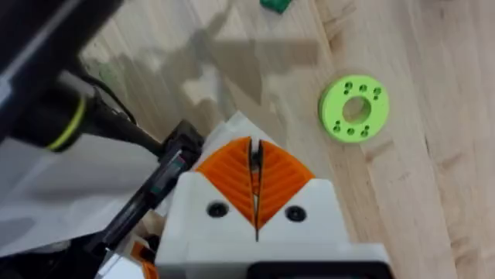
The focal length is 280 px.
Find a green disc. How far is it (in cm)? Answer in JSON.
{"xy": [358, 86], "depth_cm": 35.2}
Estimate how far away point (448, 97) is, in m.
0.39
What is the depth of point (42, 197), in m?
0.12
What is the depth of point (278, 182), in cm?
16.4
